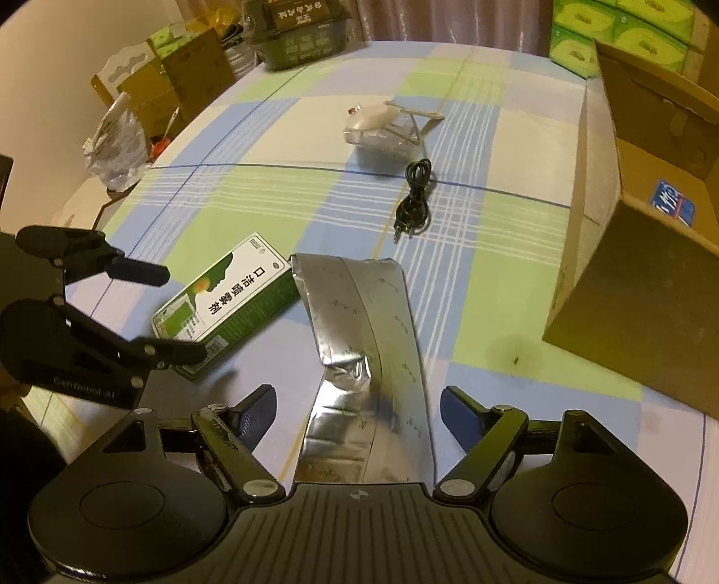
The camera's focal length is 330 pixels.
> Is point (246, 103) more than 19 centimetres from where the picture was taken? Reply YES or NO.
YES.
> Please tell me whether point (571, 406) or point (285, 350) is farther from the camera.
Point (285, 350).
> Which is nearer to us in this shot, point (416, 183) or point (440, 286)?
Point (440, 286).
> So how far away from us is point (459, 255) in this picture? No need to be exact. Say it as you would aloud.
Twenty-five centimetres.
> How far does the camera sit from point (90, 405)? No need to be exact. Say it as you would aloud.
Twenty-four centimetres.
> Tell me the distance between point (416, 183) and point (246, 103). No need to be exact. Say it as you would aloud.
Thirty-seven centimetres.
